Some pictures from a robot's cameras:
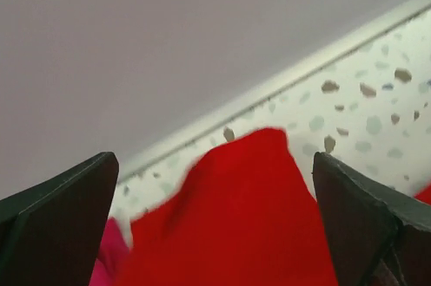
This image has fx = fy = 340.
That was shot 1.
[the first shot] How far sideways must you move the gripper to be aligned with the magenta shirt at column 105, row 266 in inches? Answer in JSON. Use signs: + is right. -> {"right_in": -4.6}
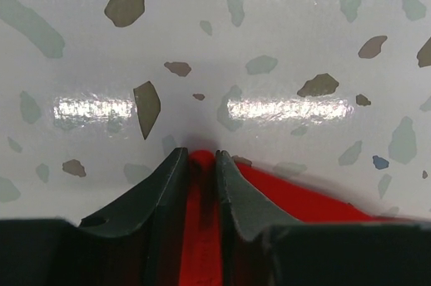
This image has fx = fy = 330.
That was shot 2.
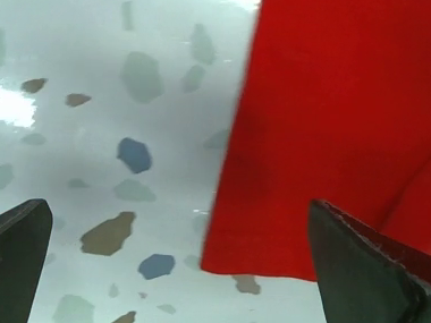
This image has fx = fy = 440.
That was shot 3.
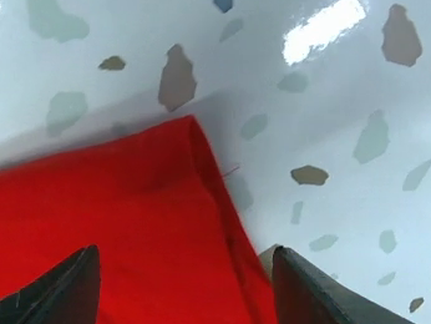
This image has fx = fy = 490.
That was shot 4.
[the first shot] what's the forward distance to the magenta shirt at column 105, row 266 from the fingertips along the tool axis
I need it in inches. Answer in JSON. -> {"estimate_in": 0.8}
